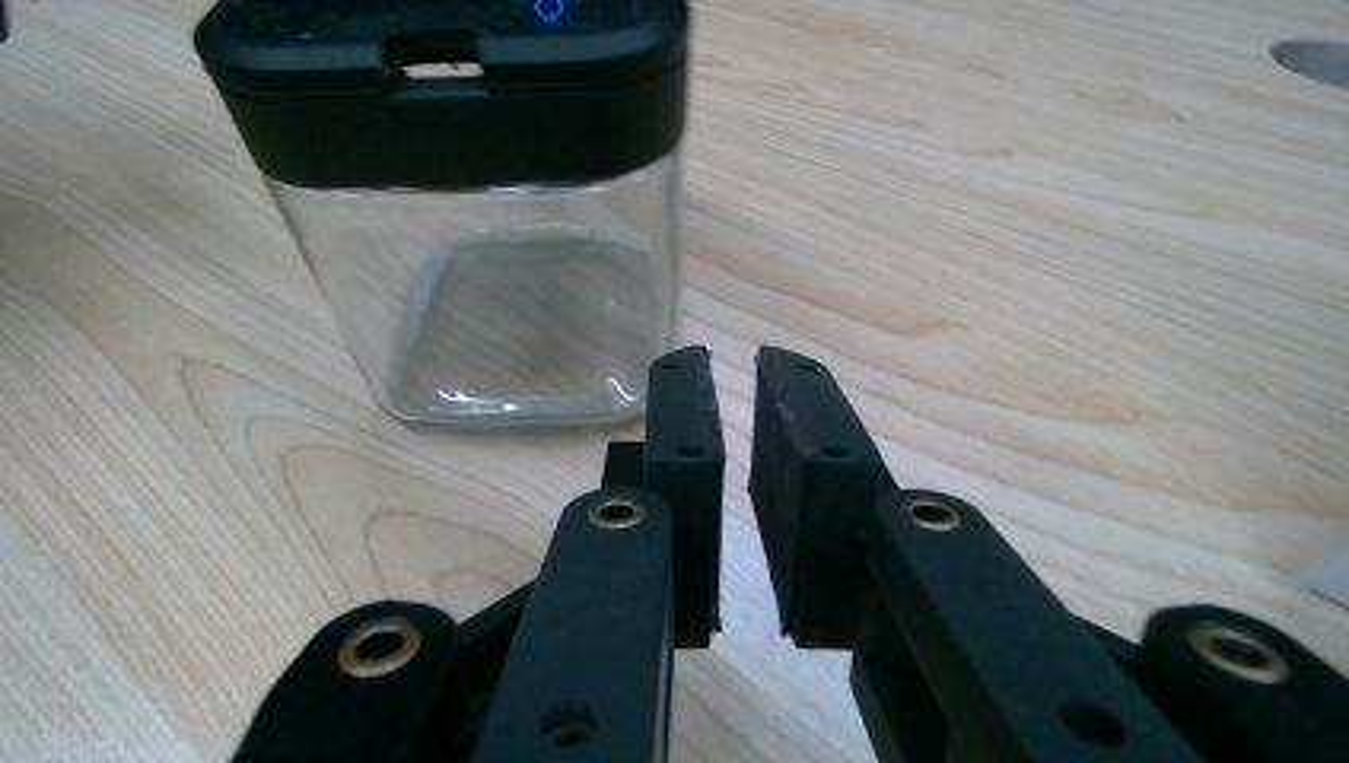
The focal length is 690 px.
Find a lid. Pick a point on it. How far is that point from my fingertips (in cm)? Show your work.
Where the fingertips would meet: pixel (728, 421), depth ≈ 11.2 cm
Lid: pixel (418, 93), depth ≈ 9.4 cm
Forward = object depth − fingertip depth = 9.4 − 11.2 = -1.8 cm
Right of the fingertips ≈ -4.3 cm
Down from the fingertips ≈ -4.6 cm
Straight-line distance = √(forward² + right² + down²) = √((-1.8)² + (-4.3)² + (-4.6)²) = 6.5 cm
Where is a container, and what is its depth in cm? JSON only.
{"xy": [462, 125], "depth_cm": 9.6}
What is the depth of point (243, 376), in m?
0.170
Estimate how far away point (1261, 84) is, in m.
0.273
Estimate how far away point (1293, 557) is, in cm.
13.8
